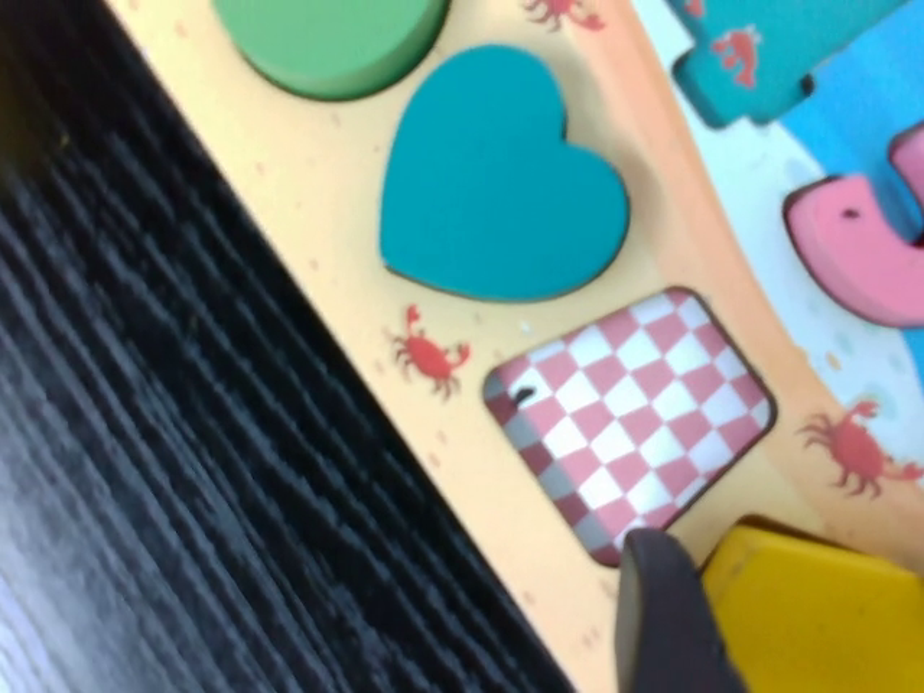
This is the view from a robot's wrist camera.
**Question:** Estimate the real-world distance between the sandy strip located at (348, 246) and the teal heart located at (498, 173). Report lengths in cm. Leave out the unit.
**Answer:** 2.5

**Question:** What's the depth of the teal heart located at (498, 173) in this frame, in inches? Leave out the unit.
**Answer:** 5.1

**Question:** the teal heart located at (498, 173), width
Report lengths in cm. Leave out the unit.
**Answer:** 3.4

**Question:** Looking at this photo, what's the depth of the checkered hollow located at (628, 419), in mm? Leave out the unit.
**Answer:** 131

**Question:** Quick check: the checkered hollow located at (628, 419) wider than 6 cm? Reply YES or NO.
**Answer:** NO

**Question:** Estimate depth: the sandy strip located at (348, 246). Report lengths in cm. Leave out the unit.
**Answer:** 13.4

